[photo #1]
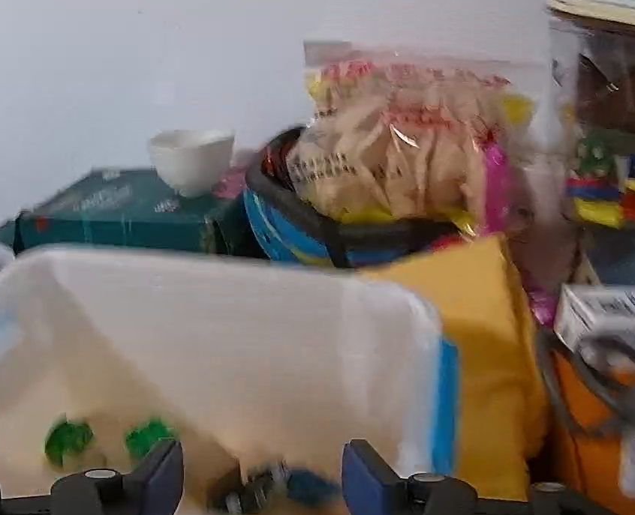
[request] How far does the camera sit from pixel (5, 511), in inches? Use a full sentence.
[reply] In this image, the depth of pixel (5, 511) is roughly 2.9 inches.
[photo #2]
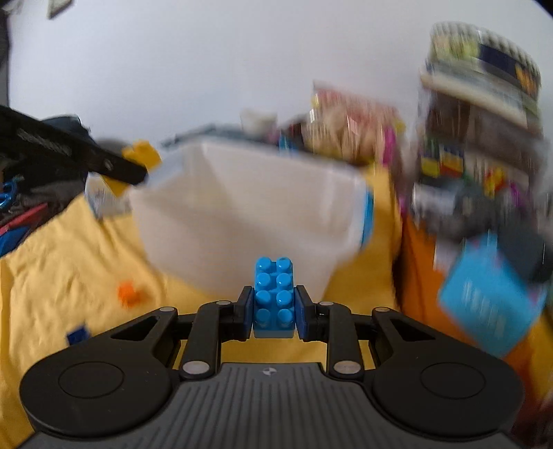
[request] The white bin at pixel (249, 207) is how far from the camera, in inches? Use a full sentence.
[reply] Relative to the camera, the white bin at pixel (249, 207) sits at a depth of 15.7 inches.
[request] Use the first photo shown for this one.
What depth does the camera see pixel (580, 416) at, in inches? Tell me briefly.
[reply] The distance between the lens and pixel (580, 416) is 12.8 inches.
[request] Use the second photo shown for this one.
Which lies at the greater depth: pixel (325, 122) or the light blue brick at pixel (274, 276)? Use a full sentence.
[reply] Comparing the light blue brick at pixel (274, 276) and pixel (325, 122), the more distant object is pixel (325, 122).
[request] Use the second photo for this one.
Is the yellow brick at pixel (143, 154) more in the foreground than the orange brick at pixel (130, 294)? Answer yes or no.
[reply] yes
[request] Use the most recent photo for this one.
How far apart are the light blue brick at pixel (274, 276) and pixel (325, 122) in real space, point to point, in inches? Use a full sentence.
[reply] The direct distance between the light blue brick at pixel (274, 276) and pixel (325, 122) works out to 19.2 inches.
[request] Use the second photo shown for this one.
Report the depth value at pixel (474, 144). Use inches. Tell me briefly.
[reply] The range from the camera to pixel (474, 144) is 14.3 inches.
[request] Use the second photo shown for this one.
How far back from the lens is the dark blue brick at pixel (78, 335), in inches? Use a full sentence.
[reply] Looking through the camera, the dark blue brick at pixel (78, 335) is about 7.9 inches away.
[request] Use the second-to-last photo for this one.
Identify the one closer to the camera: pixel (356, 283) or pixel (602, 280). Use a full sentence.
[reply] The nearer to the camera, of pixel (356, 283) and pixel (602, 280), is pixel (356, 283).
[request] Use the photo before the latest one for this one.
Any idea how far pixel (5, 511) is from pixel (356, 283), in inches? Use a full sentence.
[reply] Measured point to point, pixel (5, 511) and pixel (356, 283) are 9.5 inches apart.
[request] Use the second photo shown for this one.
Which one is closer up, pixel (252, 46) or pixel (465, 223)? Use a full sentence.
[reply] The nearer to the camera, of pixel (252, 46) and pixel (465, 223), is pixel (465, 223).
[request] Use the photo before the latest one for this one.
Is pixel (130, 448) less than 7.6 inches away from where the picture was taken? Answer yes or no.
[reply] no
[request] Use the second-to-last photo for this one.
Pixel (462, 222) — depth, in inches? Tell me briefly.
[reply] Measured from the camera, pixel (462, 222) is 20.3 inches away.
